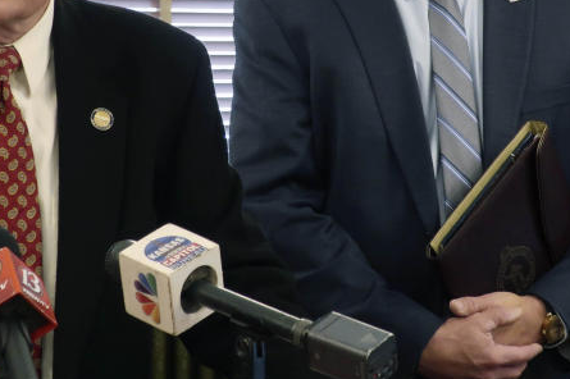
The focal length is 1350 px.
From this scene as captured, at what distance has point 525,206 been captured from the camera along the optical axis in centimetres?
208

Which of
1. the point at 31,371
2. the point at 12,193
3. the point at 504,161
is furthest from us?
the point at 504,161

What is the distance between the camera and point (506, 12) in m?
2.22

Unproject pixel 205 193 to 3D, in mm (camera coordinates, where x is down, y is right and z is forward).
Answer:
(6, -100, 1704)

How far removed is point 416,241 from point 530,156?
0.24 meters

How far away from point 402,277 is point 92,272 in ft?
2.38

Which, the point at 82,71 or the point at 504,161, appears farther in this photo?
the point at 504,161

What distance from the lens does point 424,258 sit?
217cm

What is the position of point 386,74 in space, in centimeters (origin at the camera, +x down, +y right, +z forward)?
(-18, 16, 217)

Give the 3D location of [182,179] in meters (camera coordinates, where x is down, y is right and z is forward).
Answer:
(-0.01, -0.13, 1.71)

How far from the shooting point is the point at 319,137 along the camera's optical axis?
220 cm

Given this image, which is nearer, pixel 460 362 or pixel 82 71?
pixel 82 71

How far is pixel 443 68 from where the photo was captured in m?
2.19

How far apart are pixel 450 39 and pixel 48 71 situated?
2.54 feet

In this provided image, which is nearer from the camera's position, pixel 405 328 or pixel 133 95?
pixel 133 95

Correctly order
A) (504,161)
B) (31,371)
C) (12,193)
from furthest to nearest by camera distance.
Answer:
(504,161) > (12,193) > (31,371)

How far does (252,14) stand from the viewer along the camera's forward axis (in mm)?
2236

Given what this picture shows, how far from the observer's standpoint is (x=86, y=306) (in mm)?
1576

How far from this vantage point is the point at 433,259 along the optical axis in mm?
2044

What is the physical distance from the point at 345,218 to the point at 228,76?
1.87m

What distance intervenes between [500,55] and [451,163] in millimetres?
195

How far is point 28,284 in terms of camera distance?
1003 mm

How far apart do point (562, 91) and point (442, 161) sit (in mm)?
233
